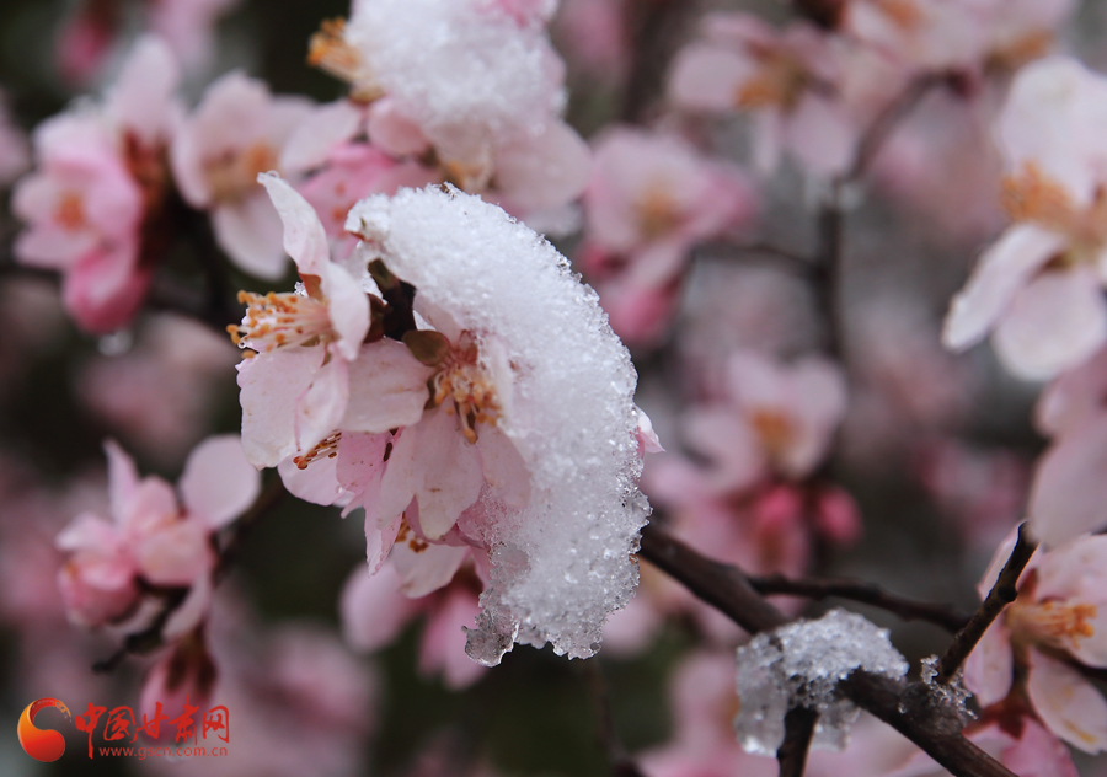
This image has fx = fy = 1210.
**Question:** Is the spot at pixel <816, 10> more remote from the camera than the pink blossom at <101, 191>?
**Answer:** Yes.

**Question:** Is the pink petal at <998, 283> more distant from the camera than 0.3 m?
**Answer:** No.

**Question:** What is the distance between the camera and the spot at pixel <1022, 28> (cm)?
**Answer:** 18.1

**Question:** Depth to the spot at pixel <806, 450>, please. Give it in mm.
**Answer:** 181

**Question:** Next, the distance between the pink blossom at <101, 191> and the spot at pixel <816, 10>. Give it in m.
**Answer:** 0.094

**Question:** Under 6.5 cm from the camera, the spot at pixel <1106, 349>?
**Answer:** No.

